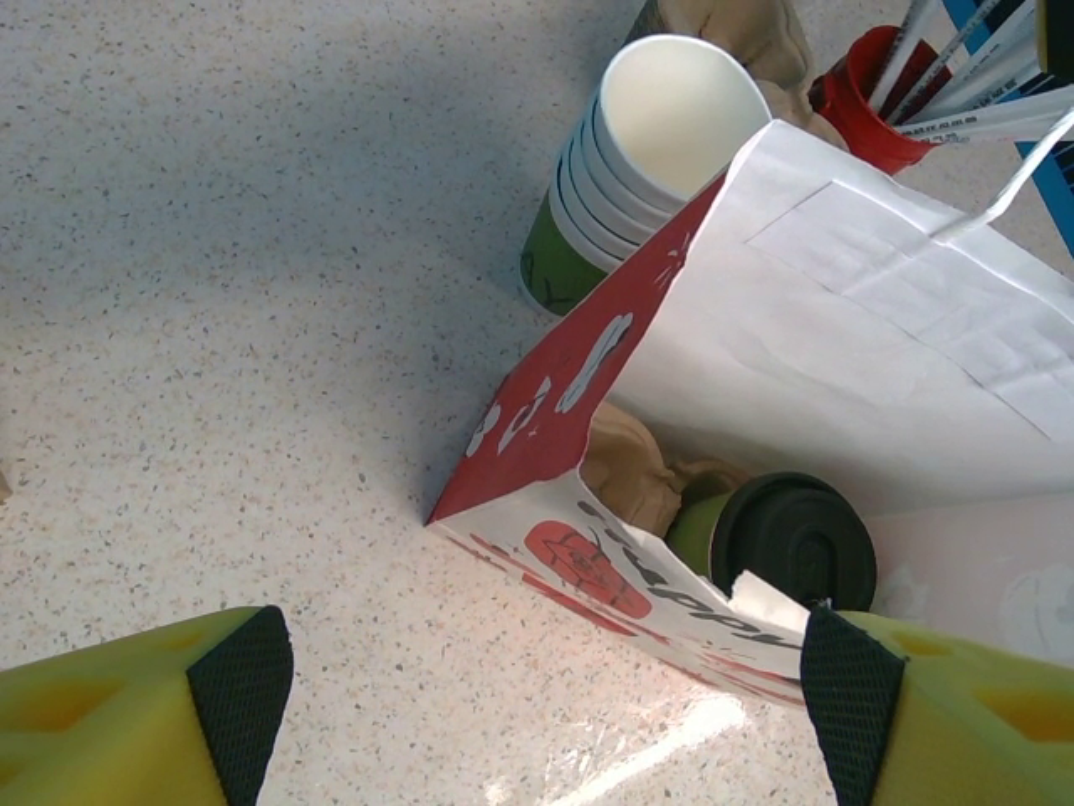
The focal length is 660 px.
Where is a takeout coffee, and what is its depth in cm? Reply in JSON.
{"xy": [789, 538], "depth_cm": 30.4}
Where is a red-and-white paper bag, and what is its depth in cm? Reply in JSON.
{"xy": [873, 319], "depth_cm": 23.6}
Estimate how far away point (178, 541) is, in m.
0.334
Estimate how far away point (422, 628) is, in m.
0.361
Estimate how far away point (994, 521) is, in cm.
28.6
